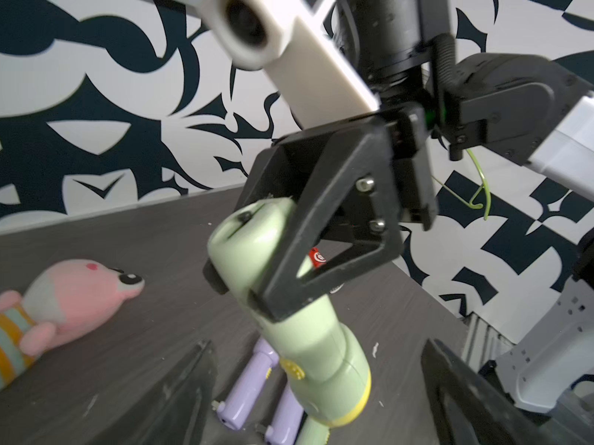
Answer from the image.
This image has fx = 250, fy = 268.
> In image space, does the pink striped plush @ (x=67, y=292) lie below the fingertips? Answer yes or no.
No.
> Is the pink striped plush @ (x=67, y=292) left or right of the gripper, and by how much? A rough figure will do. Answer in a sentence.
To line the gripper up with the pink striped plush @ (x=67, y=292), it needs to move 311mm to the left.
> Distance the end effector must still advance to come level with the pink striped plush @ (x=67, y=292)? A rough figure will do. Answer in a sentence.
The along-axis distance from the fingertips to the pink striped plush @ (x=67, y=292) works out to 175mm.
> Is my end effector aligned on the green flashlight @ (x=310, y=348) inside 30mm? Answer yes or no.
Yes.
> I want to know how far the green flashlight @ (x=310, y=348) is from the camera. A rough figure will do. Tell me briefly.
Measured from the camera, the green flashlight @ (x=310, y=348) is 117mm away.
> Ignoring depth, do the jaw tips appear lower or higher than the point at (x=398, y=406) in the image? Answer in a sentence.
The jaw tips are higher in the image.
